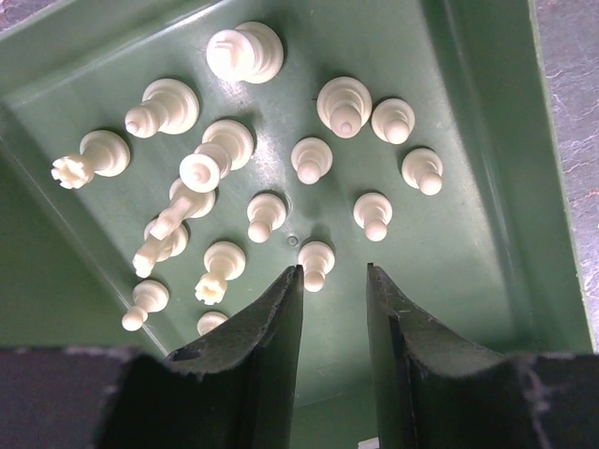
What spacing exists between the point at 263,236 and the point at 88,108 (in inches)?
3.24

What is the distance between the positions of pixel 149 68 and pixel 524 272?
174mm

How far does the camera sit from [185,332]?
20.7cm

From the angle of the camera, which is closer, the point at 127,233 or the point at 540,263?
the point at 540,263

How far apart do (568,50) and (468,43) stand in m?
0.038

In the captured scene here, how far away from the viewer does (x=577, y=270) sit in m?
0.107

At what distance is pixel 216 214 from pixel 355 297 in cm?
7.3

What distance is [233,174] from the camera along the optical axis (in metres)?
0.167

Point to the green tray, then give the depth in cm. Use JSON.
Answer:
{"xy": [489, 140], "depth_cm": 15.0}

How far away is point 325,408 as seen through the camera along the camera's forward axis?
8.35 inches

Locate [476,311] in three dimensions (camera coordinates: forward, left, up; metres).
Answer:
(0.186, -0.085, -0.042)

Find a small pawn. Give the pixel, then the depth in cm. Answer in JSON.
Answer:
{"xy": [314, 265], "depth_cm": 17.2}

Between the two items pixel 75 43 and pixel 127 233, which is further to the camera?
pixel 127 233

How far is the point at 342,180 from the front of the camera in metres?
0.164

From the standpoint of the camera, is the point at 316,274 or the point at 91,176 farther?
the point at 316,274

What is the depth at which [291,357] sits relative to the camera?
10.4 cm

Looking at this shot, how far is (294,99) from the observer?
15.1cm

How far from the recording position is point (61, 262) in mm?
177

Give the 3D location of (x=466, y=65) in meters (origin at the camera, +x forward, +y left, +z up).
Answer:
(0.139, -0.060, 0.057)
